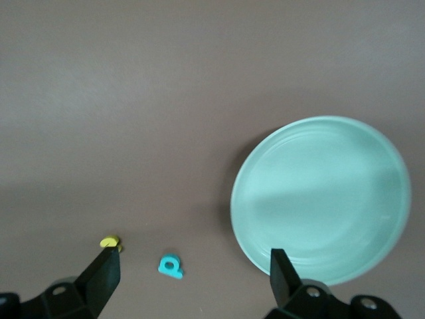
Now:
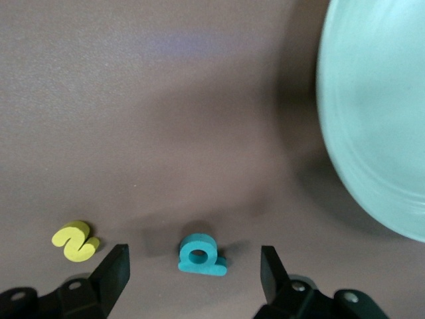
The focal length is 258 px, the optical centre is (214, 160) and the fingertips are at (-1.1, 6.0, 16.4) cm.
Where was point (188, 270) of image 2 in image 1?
[163, 272]
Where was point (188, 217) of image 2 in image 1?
[168, 244]
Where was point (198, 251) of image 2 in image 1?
[170, 263]
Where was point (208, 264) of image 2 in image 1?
[174, 270]
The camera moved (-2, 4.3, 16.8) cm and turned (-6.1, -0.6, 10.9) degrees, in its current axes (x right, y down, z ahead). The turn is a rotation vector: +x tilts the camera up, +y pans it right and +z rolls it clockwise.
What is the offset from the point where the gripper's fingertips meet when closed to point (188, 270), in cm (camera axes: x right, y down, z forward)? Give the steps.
Same point in image 1: (163, 272)
Lens distortion: small
With the camera's turn undone = (163, 272) rotated by (6.1, 0.6, -10.9) degrees = (186, 248)
Parallax in y = 248 − 270 = -22 px
Pixels from centre = 248 − 160 = 88 px
Depth = (focal length × move down − pixels from centre × move ahead) ÷ parallax = (258 × 4.3 − 88 × 16.8) ÷ (-22) = (1109.4 − 1478.4) ÷ (-22) = -369 ÷ (-22) = 16.8 cm
Right of the camera = (x − centre x) × depth ÷ focal length = (188 − 214) × 16.8 ÷ 258 = -1.7 cm
Down from the camera = (y − centre y) × depth ÷ focal length = (270 − 160) × 16.8 ÷ 258 = 7.2 cm
Offset = (right, down, depth) − fingertips = (-1.7, 7.2, 16.8) − (-1.1, 6.0, 16.4) = (-0.6, 1.2, 0.4) cm
If I closed now, would that point be between the fingertips? maybe
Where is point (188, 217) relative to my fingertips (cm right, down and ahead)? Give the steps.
Same point in image 1: (168, 244)
Lens distortion: small
With the camera's turn undone = (168, 244) rotated by (6.1, 0.6, -10.9) degrees = (186, 221)
Parallax in y = 221 − 217 = 4 px, too small to triangulate
Depth by eye ≈ 15.9 cm
Right of the camera = (x − centre x) × depth ÷ focal length = (188 − 214) × 15.9 ÷ 258 = -1.6 cm
Down from the camera = (y − centre y) × depth ÷ focal length = (217 − 160) × 15.9 ÷ 258 = 3.5 cm
Offset = (right, down, depth) − fingertips = (-1.6, 3.5, 15.9) − (-1.1, 6.0, 16.4) = (-0.5, -2.5, -0.5) cm
If I closed now, would that point be between the fingertips? no
